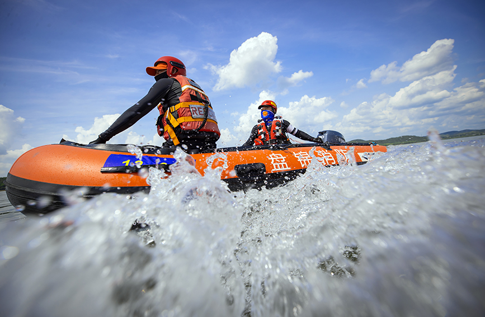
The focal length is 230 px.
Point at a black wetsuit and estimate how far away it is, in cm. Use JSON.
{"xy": [168, 100], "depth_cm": 193.8}
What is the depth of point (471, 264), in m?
0.686
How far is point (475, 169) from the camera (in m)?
0.843
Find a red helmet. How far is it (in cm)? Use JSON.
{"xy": [169, 65], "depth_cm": 209.0}
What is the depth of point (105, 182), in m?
1.591
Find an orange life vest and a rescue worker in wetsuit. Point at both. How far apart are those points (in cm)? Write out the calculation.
Orange life vest: pixel (188, 112), depth ≈ 187.4 cm
Rescue worker in wetsuit: pixel (173, 109), depth ≈ 189.4 cm
Difference across the image ≈ 13.2 cm
Depth difference = 189.4 - 187.4 = 2.0 cm
Total distance = √(difference across the image² + depth difference²) = √(13.2² + 2.0²) = 13.4 cm
